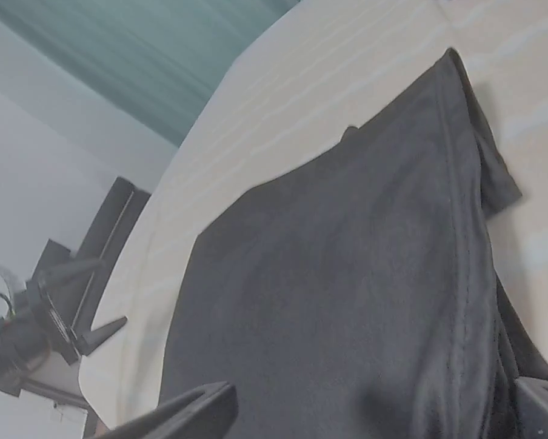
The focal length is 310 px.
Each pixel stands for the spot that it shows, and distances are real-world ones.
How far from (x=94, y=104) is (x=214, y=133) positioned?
6.952 feet

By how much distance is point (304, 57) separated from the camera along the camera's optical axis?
20.06 inches

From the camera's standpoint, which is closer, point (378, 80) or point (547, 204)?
point (547, 204)

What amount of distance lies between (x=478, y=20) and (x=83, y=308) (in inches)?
95.81

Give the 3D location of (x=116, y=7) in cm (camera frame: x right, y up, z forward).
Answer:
(-103.5, 126.2, 170.5)

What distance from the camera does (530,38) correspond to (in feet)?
0.47

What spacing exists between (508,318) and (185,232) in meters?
0.46

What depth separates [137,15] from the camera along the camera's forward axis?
1737mm

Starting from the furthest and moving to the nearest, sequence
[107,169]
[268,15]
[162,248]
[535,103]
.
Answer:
[107,169] > [268,15] > [162,248] > [535,103]

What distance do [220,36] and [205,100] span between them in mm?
532

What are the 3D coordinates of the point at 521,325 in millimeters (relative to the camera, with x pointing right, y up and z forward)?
(88, -40, 87)

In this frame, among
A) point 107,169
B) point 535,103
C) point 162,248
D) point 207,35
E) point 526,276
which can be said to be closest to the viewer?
point 526,276

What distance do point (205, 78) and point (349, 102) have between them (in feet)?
6.58

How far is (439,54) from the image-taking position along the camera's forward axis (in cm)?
21.5

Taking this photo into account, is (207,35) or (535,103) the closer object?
(535,103)

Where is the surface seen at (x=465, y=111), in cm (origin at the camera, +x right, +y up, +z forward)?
(9.0, 5.4, 12.8)

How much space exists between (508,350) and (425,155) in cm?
9.6

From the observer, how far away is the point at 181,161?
89.7cm

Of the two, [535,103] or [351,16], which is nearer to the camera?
[535,103]

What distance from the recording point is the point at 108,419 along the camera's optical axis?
16.63 inches

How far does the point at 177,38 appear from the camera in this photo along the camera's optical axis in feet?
5.99

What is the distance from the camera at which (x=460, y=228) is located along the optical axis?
0.11 meters

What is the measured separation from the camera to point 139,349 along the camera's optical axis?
422 mm
